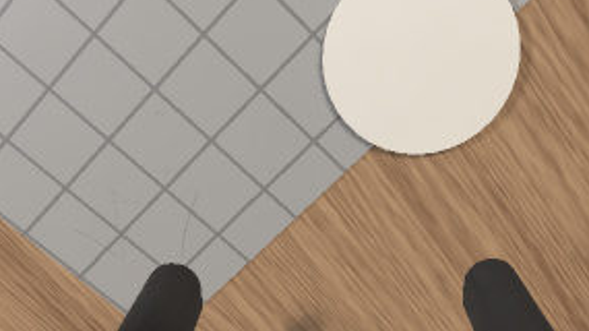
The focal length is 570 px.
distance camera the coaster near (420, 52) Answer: 243 mm.
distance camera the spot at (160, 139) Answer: 266 mm.
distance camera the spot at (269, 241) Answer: 279 mm.
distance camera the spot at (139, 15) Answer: 250 mm.
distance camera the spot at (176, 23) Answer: 250 mm.
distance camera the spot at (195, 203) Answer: 275 mm.
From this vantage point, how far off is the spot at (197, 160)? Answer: 268 mm.
